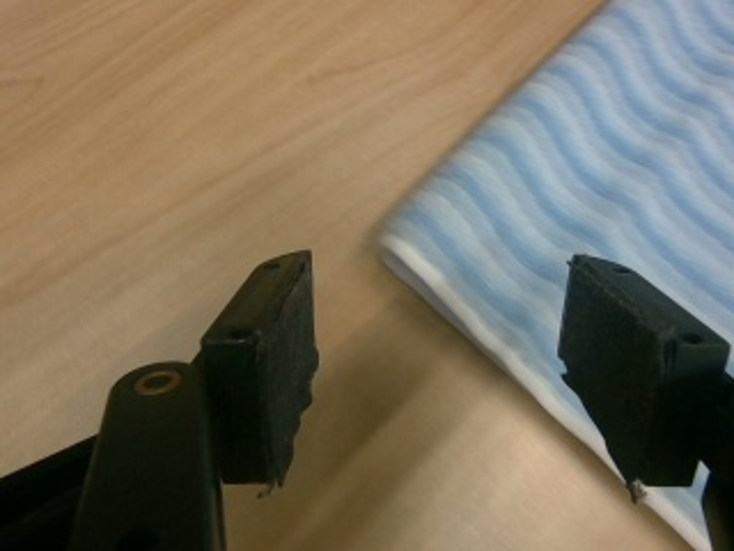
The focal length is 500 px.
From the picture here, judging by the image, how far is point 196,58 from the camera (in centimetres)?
17.7

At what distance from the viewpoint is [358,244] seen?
16.2 centimetres

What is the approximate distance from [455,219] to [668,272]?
7.5 cm

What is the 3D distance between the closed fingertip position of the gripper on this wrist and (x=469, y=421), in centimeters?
5.3

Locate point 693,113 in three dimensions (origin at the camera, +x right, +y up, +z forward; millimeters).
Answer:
(125, 62, 182)

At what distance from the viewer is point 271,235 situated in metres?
0.16

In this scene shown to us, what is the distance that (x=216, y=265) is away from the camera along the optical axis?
0.516 ft

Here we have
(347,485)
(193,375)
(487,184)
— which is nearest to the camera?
(193,375)

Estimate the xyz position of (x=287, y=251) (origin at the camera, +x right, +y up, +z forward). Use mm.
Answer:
(-25, 8, 160)

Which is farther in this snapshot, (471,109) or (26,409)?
(471,109)

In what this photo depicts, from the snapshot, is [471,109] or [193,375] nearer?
[193,375]

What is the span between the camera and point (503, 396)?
15.1 cm

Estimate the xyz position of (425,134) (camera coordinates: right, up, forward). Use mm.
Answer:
(21, 50, 174)

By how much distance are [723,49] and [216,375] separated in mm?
229

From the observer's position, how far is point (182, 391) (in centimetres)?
6.7

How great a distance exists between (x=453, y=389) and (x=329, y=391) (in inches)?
1.47

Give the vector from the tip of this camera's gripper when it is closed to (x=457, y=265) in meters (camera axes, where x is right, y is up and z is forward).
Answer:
(0.013, 0.011, 0.046)

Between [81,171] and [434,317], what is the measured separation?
0.12 metres

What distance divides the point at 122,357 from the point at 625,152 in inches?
7.09

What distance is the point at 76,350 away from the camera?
148mm

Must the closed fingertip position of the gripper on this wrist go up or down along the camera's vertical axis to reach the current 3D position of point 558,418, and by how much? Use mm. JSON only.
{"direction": "down", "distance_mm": 36}

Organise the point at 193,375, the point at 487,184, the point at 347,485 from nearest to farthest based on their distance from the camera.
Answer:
the point at 193,375, the point at 347,485, the point at 487,184

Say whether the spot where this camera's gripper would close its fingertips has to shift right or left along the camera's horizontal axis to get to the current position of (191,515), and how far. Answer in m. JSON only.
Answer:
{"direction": "left", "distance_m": 0.033}

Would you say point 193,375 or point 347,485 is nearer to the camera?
point 193,375

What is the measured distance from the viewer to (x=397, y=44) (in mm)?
184

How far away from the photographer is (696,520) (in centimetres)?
12.7
